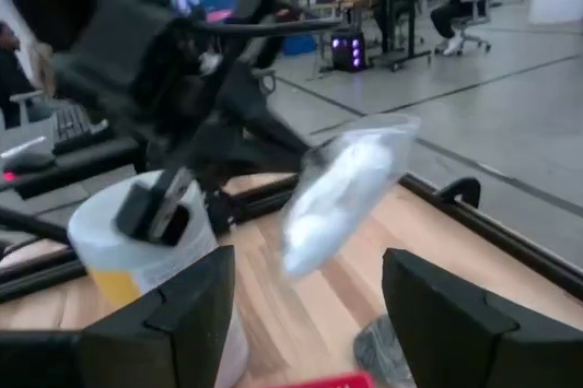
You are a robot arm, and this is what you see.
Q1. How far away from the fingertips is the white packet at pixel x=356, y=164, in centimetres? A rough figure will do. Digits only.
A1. 8

